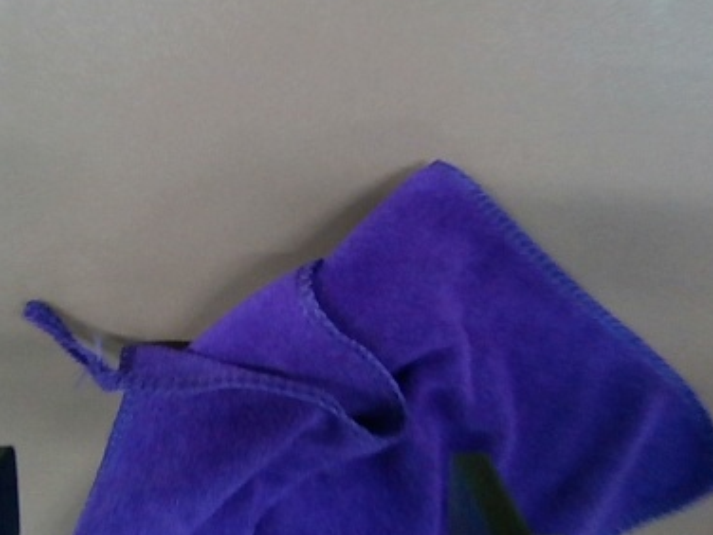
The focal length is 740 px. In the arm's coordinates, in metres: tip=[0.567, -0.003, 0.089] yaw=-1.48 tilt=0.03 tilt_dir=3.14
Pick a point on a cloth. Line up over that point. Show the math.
Cloth: pixel (266, 509)
Where the gripper would land: (254, 347)
Gap right in the image ≈ 0.003 m
Gap up in the image ≈ -0.068 m
Image right, in the arm's axes = (cos(yaw), sin(yaw)) = (cos(-1.48), sin(-1.48)) = (0.091, -0.996)
Image up, in the arm's axes = (-sin(yaw), cos(yaw)) = (0.996, 0.091)
Move = gap right * image right + gap up * image up = 0.003 * (0.091, -0.996) + (-0.068) * (0.996, 0.091) = (-0.067, -0.009) m
Target = tip + move = (0.567, -0.003) + (-0.067, -0.009) = (0.500, -0.012) m
Length of the move = sqrt((-0.067)^2 + (-0.009)^2) = 0.068 m
Already lined up (within 0.02 m)? 0.068 >= 0.02, so no
